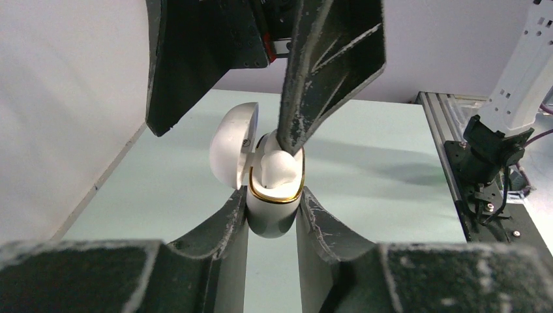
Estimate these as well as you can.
Tell me how far into the scene the white charging case at (271, 215) sits, measured from the camera. Spell it out.

eleven centimetres

what depth is the earbud at (274, 173) at
Spell it out.

eleven centimetres

Can you see whether the surface at (366, 66) or the surface at (382, 135) is farther from the camera?

the surface at (382, 135)

Estimate how far from the lens the surface at (178, 55) is. Spell it out.

seventeen centimetres

I need to know: is the surface at (141, 131) over 60 centimetres from the camera? Write 1 for yes and 0 for no.

1

I need to know which of the surface at (510, 188) and the surface at (40, 68) is farther from the camera.

the surface at (510, 188)

Tell me the distance from the camera to the surface at (90, 50). Spell it out.

fifty-five centimetres

how far is the white charging case at (271, 215) from the surface at (382, 135) in real life
Spell it out.

sixty-two centimetres

